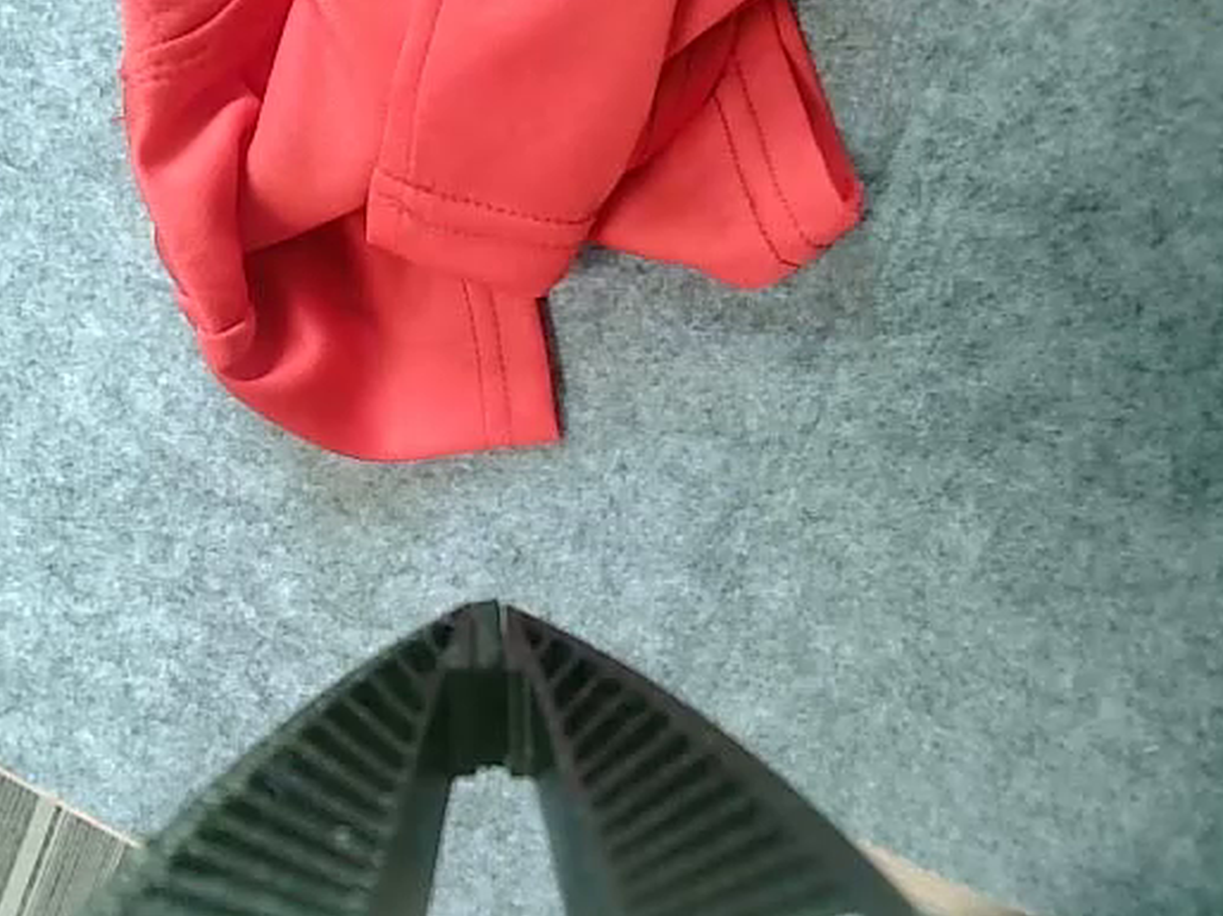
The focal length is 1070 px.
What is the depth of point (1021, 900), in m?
0.243
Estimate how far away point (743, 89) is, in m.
0.241
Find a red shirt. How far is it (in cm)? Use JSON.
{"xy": [498, 117], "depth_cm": 20.8}
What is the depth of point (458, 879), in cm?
28.0
